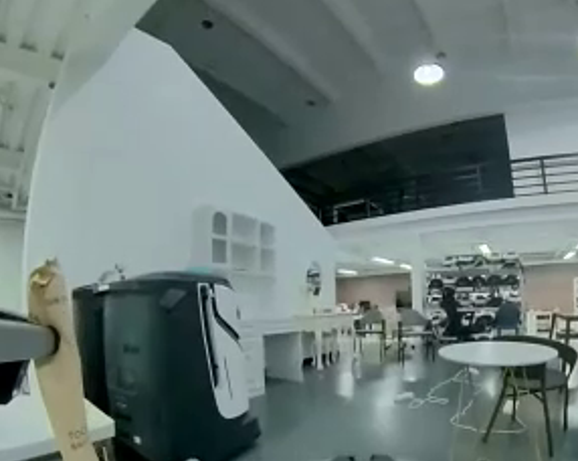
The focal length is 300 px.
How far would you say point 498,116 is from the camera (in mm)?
5626

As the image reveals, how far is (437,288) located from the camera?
5653 millimetres

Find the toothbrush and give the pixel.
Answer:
[65, 383]

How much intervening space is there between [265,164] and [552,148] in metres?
5.363

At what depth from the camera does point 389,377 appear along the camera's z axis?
3.090 m

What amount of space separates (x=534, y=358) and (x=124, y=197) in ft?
9.991

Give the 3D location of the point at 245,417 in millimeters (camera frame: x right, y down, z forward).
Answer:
(-306, 1087, 1615)

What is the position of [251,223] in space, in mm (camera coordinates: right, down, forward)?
(-426, -85, 3589)

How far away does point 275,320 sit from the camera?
122.70 inches

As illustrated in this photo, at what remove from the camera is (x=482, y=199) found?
5.641 m

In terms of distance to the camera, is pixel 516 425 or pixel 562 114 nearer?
pixel 516 425

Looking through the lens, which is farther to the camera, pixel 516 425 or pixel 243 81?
pixel 243 81

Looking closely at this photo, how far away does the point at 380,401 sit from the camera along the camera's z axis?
89.09 inches

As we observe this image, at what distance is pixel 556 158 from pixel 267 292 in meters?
5.774

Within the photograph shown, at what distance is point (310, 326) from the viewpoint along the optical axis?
12.106ft

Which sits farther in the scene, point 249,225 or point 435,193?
point 435,193

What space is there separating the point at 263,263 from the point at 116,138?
198.2 centimetres

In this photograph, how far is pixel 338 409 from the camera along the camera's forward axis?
2.184m
